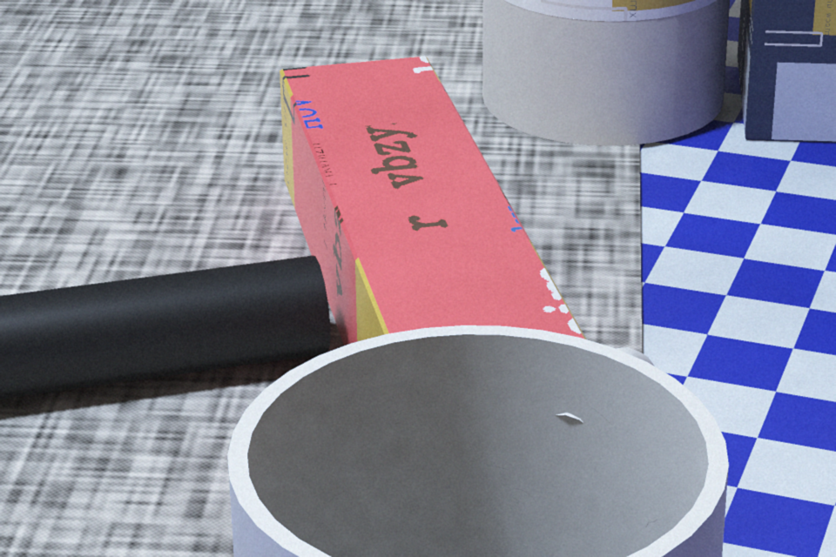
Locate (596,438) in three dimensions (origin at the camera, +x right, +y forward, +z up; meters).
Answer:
(0.030, 0.360, -0.027)

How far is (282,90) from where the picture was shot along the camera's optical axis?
0.600 meters

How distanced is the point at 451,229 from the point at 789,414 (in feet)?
0.302

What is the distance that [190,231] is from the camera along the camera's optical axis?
0.591 metres

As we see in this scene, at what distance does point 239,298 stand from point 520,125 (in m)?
0.165

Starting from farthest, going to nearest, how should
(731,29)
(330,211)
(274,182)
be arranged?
(731,29) > (274,182) > (330,211)

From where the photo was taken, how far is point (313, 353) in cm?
52.2

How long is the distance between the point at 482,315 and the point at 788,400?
87mm

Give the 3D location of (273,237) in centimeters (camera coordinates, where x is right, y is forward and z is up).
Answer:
(-4.0, 58.8, 1.1)

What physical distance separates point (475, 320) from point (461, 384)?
0.109 metres

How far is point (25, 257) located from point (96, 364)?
0.279ft

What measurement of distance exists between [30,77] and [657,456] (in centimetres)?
38.9

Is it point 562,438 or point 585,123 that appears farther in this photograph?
point 585,123

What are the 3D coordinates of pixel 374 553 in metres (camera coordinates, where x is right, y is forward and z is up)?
(-0.008, 0.374, -0.049)

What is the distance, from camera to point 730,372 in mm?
524

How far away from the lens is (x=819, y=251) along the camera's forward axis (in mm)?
580

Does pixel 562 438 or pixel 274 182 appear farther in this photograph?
pixel 274 182

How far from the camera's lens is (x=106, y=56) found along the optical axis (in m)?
0.705

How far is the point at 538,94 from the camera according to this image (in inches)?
25.13

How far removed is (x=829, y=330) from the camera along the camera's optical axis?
54.2cm

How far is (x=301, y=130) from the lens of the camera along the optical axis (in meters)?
0.568

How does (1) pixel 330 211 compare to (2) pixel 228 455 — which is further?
(1) pixel 330 211

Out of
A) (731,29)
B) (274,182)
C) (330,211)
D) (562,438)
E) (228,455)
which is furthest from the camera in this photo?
(731,29)
